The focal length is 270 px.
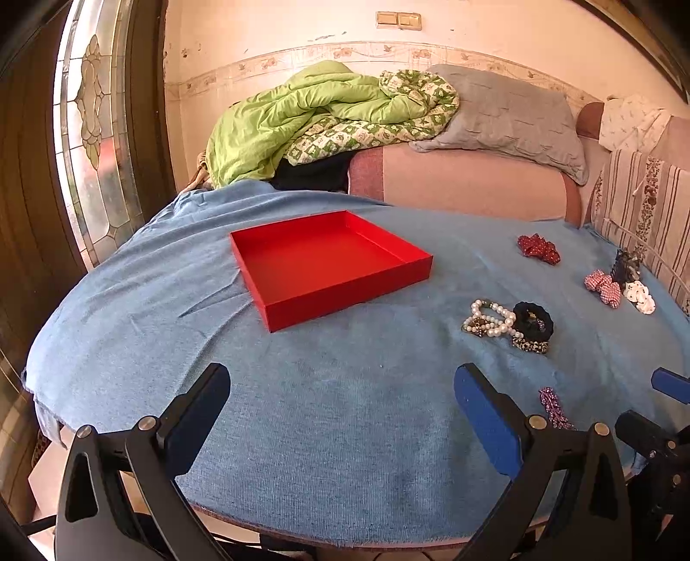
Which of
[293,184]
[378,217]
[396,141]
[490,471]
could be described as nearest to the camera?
[490,471]

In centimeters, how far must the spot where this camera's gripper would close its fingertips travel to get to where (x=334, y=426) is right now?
8.8

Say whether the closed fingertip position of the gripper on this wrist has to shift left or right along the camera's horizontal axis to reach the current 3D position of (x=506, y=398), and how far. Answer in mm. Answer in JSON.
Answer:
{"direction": "right", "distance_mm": 58}

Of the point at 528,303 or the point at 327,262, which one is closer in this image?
the point at 528,303

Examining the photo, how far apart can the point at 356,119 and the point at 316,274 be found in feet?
1.89

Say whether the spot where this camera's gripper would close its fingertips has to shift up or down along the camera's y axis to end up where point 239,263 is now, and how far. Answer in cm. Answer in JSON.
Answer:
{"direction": "up", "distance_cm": 7.1}

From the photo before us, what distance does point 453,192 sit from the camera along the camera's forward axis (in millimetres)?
676

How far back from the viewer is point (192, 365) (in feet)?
0.74

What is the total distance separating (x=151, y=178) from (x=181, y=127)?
30.7cm

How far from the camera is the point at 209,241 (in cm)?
45.6

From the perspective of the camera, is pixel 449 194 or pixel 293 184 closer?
pixel 449 194

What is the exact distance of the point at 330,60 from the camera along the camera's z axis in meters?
0.73

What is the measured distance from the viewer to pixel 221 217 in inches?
21.44

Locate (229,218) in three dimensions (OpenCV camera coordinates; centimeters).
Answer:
(-25.8, -15.9, 55.0)

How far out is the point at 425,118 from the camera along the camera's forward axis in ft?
2.03

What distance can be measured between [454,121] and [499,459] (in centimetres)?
81.6

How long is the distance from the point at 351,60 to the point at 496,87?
0.53m

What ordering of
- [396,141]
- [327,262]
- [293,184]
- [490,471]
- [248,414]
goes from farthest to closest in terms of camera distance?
[293,184], [396,141], [327,262], [248,414], [490,471]

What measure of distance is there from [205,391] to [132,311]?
1.049 ft

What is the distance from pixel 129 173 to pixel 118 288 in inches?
31.38

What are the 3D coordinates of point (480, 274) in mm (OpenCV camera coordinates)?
(216, -22, 379)

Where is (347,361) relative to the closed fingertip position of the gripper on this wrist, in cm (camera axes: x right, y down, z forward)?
(0.5, 3.3, 10.8)

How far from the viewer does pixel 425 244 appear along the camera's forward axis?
1.543 feet

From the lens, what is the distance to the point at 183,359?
0.23 m

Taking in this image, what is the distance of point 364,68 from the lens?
731 mm

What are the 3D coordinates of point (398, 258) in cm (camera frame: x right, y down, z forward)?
(8.9, -4.8, 41.6)

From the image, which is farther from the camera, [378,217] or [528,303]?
[378,217]
